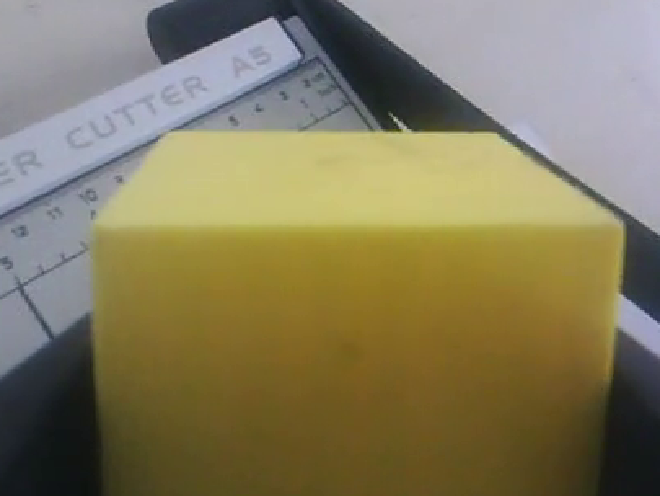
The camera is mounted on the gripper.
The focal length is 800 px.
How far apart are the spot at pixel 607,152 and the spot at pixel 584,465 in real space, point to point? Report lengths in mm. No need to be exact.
256mm
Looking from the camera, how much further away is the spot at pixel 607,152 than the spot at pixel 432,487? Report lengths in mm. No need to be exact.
233mm
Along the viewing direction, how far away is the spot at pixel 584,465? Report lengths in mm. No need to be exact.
100mm
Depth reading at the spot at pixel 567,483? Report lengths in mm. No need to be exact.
101mm
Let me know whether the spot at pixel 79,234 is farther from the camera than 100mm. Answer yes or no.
Yes
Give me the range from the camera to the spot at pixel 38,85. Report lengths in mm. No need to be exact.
274mm
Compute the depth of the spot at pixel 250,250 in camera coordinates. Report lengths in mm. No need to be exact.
89mm
